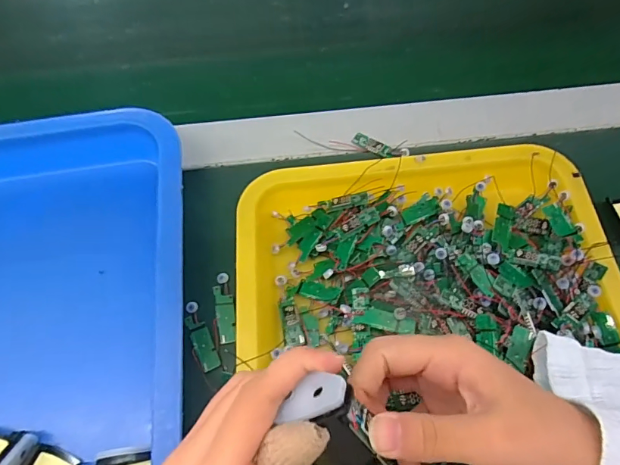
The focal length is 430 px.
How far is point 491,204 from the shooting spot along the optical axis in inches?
12.77

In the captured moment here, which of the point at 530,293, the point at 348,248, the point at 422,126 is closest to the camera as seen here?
the point at 530,293

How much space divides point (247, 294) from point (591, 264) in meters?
0.237

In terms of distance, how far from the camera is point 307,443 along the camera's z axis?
5.98 inches

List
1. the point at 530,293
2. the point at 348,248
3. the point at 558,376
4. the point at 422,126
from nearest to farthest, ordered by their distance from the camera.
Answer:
the point at 558,376, the point at 530,293, the point at 348,248, the point at 422,126

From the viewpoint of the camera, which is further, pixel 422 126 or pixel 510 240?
pixel 422 126

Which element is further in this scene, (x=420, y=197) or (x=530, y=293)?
(x=420, y=197)

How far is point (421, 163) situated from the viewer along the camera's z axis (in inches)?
13.02

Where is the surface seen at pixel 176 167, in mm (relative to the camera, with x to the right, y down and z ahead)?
(-101, -49, 335)

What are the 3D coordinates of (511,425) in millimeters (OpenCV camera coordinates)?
(80, 77, 163)

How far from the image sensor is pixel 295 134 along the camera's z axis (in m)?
0.378

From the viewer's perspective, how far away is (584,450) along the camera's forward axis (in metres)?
0.165

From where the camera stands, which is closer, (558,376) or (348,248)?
(558,376)

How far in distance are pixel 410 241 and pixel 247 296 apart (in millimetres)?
124

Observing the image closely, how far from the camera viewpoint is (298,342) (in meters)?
0.297

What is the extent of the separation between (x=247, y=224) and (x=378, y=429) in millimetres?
188

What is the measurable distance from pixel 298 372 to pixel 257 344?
120 millimetres

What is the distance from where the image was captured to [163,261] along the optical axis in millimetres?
302

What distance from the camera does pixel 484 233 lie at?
310 millimetres

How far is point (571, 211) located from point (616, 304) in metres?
0.072

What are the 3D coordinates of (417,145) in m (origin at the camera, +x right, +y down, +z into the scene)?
(0.095, -0.077, 0.371)

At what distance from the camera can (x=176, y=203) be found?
0.321 meters

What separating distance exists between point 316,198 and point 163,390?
0.567 ft
